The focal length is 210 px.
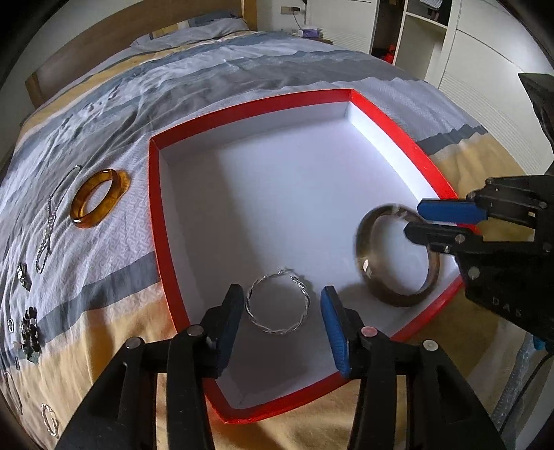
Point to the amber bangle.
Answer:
(98, 196)

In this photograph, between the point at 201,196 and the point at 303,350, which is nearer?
the point at 303,350

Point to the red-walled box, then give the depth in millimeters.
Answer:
[157,222], 115 millimeters

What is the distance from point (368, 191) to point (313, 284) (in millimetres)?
91

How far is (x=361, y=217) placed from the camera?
0.499 ft

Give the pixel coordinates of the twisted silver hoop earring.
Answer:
(277, 305)

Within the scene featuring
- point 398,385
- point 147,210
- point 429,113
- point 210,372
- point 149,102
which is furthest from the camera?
point 149,102

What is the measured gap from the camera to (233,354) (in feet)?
0.36

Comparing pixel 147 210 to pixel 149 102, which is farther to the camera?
pixel 149 102

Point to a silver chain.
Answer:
[50, 228]

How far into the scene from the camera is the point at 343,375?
0.06 m

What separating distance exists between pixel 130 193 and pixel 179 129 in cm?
7.8

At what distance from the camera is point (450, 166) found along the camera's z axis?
18.4cm

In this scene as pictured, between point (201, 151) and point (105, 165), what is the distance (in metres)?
0.15

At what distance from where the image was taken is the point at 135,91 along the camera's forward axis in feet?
1.12

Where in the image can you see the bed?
[104, 113]

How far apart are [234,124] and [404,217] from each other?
0.541 feet

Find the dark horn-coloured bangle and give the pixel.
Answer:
(398,297)

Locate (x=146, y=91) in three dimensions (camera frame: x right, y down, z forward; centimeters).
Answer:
(-30.3, -32.3, 32.2)

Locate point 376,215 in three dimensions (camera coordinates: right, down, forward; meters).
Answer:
(0.070, -0.015, 0.147)

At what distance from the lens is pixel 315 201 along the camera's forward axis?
15.9 cm

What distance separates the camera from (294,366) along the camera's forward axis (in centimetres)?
10.7

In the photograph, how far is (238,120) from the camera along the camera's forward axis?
0.17 metres
